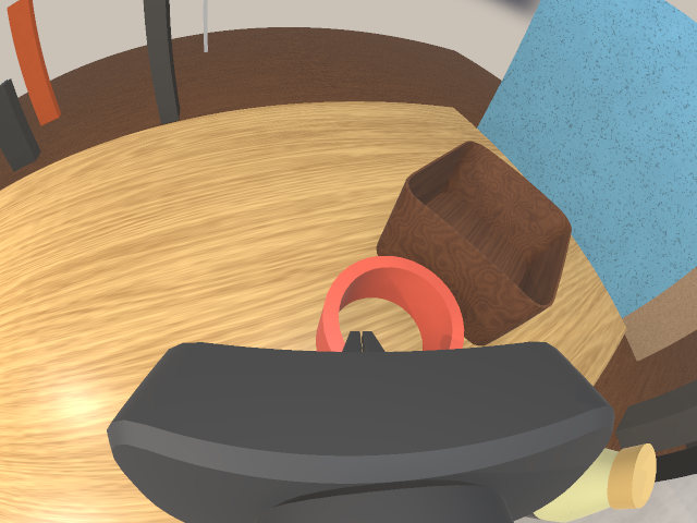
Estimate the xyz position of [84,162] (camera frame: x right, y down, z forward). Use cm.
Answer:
(-36.0, -13.4, 25.1)

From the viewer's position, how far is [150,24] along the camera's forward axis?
0.831m

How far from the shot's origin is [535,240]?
10.79 inches

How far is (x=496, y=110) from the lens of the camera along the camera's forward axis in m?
0.539

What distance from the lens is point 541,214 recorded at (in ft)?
0.831

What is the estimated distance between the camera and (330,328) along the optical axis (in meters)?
0.160

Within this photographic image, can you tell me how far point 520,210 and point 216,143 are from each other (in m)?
0.366

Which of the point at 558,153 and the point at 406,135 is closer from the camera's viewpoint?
the point at 406,135

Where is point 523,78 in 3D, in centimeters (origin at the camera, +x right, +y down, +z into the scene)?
(37.5, -39.2, 44.0)

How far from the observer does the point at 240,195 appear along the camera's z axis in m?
0.264

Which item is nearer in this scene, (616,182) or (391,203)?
(391,203)

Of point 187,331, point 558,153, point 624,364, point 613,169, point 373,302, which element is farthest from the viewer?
point 624,364

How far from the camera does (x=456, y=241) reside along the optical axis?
181 mm

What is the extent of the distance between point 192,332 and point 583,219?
64.2 cm

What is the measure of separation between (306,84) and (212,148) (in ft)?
6.670

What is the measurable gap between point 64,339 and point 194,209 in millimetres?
176

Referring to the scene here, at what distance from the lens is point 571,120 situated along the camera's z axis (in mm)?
382
